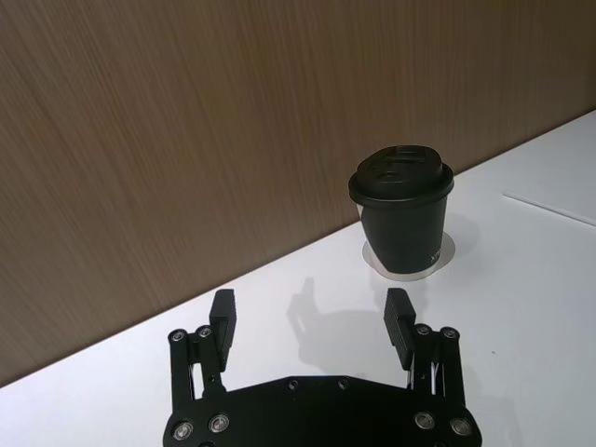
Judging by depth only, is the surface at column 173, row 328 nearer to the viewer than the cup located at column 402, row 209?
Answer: no
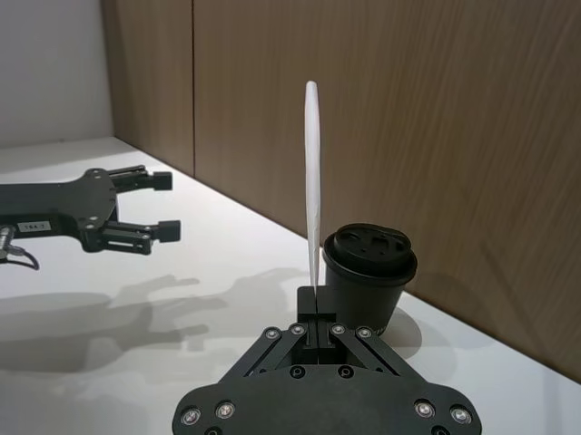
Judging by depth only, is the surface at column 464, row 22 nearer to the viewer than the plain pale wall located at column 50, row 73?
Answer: yes
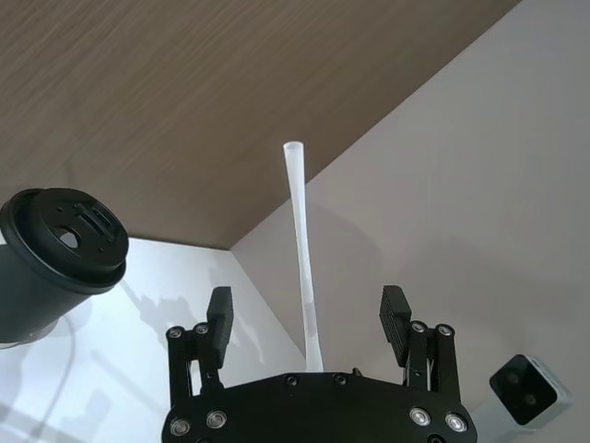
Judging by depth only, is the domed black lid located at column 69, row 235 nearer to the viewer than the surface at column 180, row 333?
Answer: no
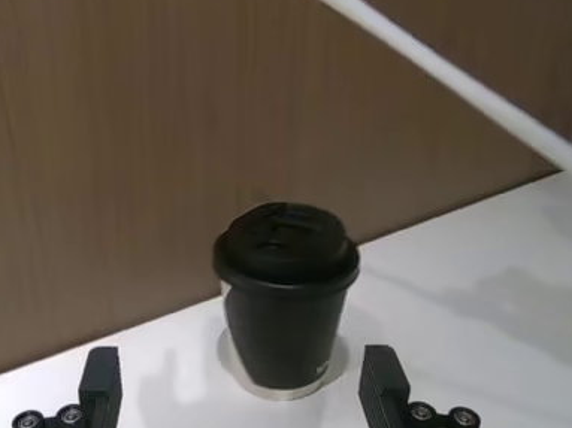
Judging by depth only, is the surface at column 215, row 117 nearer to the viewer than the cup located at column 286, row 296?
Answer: no
